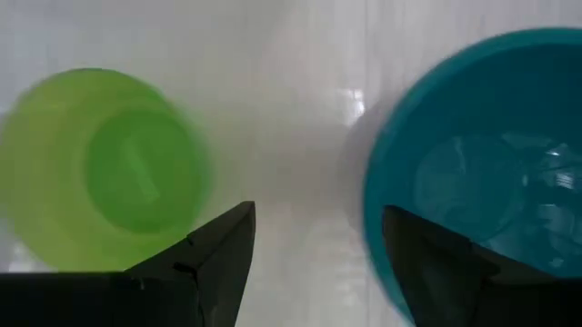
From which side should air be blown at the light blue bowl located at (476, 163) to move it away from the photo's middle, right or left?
left
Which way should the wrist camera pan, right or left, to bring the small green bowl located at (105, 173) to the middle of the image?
left
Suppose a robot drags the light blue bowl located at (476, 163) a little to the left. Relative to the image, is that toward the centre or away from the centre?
toward the centre
